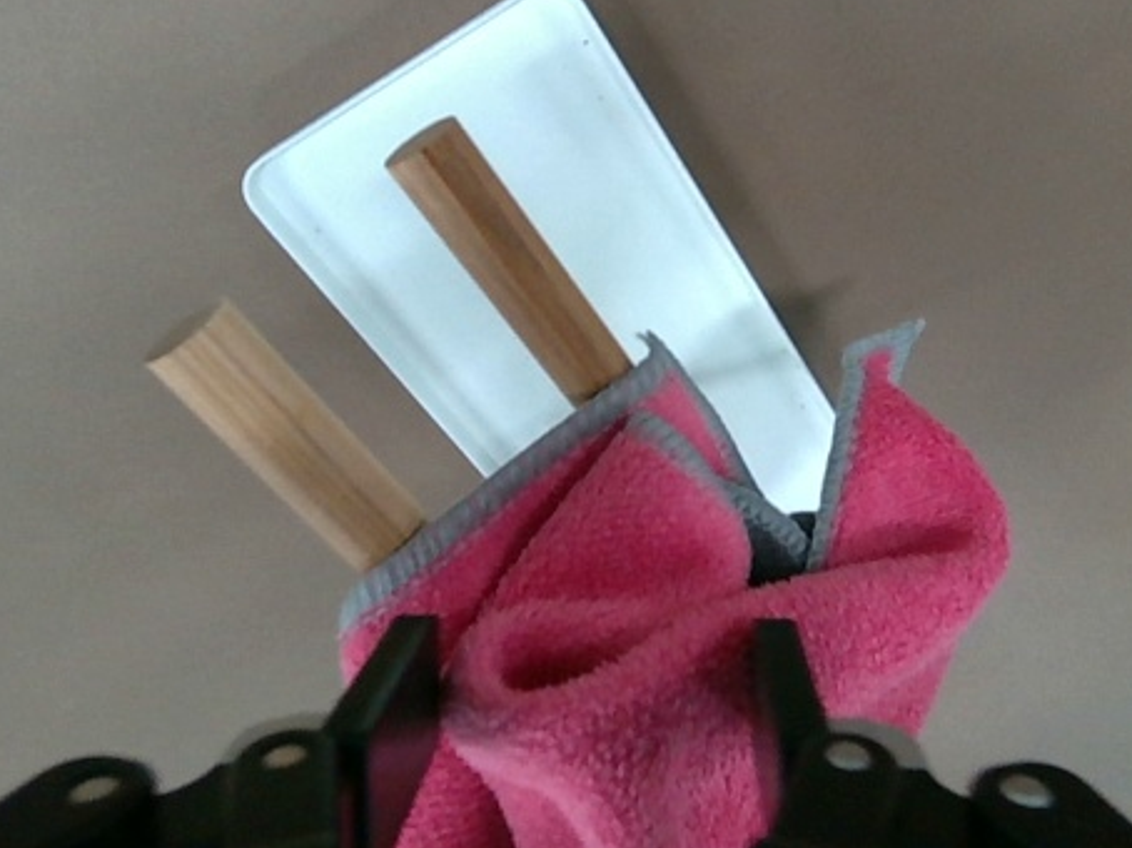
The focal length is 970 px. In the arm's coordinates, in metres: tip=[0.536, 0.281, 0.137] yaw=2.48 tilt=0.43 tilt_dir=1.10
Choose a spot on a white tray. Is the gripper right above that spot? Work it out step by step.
White tray: at (572, 165)
Going straight down, the gripper lands at: (595, 665)
Error right in the picture: about 0.000 m
Error up in the picture: about 0.036 m
Picture right, in the arm's axes = (cos(yaw), sin(yaw)) = (cos(2.48), sin(2.48)) = (-0.789, 0.614)
Picture up, in the arm's axes = (-sin(yaw), cos(yaw)) = (-0.614, -0.789)
Move = error right * picture right + error up * picture up = 0.000 * (-0.789, 0.614) + 0.036 * (-0.614, -0.789) = (-0.022, -0.028) m
Goal = tip + move = (0.536, 0.281) + (-0.022, -0.028) = (0.514, 0.253) m
Length of the move = sqrt((-0.022)^2 + (-0.028)^2) = 0.036 m
Lined up (within 0.02 m)? 0.036 >= 0.02, so no
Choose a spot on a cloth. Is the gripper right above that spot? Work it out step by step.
Cloth: at (676, 642)
Going straight down, the gripper lands at: (595, 665)
Error right in the picture: about 0.013 m
Error up in the picture: about 0.008 m
Picture right, in the arm's axes = (cos(yaw), sin(yaw)) = (cos(2.48), sin(2.48)) = (-0.789, 0.614)
Picture up, in the arm's axes = (-sin(yaw), cos(yaw)) = (-0.614, -0.789)
Move = error right * picture right + error up * picture up = 0.013 * (-0.789, 0.614) + 0.008 * (-0.614, -0.789) = (-0.015, 0.002) m
Goal = tip + move = (0.536, 0.281) + (-0.015, 0.002) = (0.521, 0.283) m
Length of the move = sqrt((-0.015)^2 + 0.002^2) = 0.015 m
Lined up (within 0.02 m)? 0.015 < 0.02, so yes
